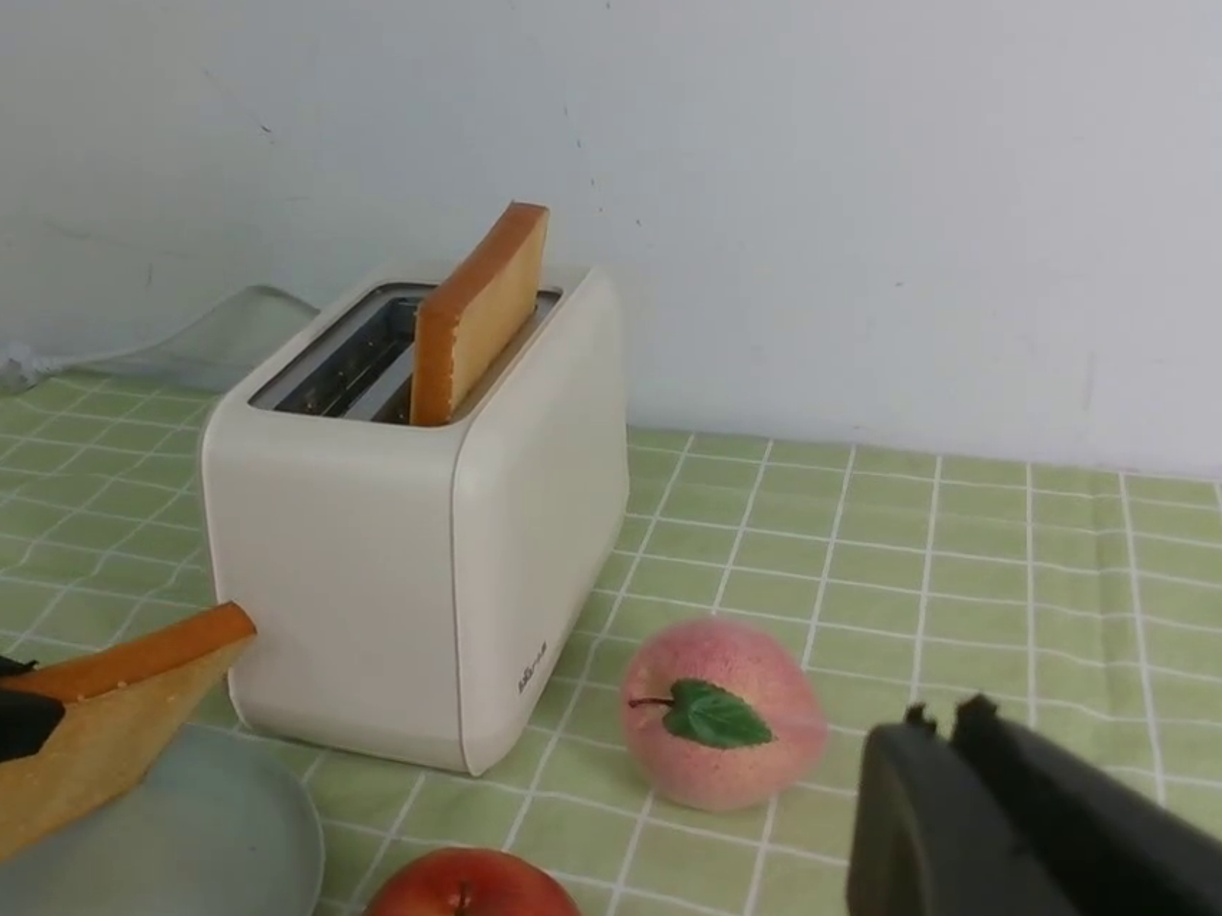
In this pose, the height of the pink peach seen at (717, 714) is 7 centimeters.
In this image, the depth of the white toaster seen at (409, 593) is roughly 49 centimeters.
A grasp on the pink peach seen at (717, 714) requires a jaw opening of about 7 centimeters.
